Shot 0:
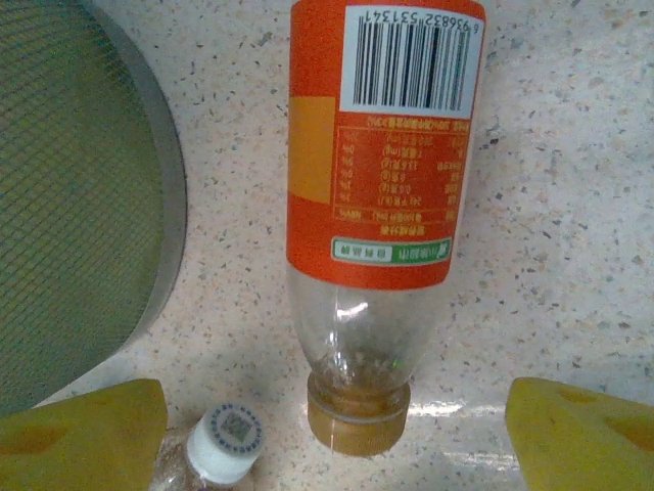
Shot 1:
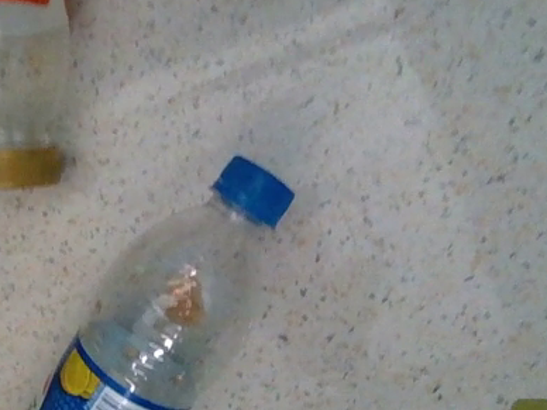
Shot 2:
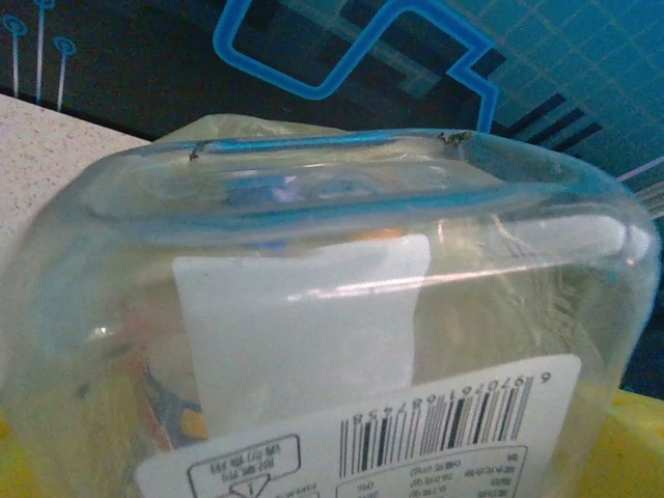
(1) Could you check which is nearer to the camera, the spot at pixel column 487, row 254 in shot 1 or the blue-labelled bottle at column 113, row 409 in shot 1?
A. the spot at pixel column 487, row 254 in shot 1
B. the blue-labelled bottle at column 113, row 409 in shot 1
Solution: B.
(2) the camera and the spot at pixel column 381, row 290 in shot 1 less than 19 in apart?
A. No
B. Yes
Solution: B.
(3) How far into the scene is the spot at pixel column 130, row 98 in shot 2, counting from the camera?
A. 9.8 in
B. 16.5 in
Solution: B.
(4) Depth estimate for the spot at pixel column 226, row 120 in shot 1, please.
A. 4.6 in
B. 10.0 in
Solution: B.
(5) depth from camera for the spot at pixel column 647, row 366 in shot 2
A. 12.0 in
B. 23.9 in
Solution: B.
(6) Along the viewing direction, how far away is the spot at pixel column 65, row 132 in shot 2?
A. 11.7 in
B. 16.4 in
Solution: B.
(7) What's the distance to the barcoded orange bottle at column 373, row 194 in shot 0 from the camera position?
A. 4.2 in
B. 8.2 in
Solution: A.
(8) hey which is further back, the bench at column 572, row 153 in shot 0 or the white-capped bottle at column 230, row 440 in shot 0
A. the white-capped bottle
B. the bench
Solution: A.
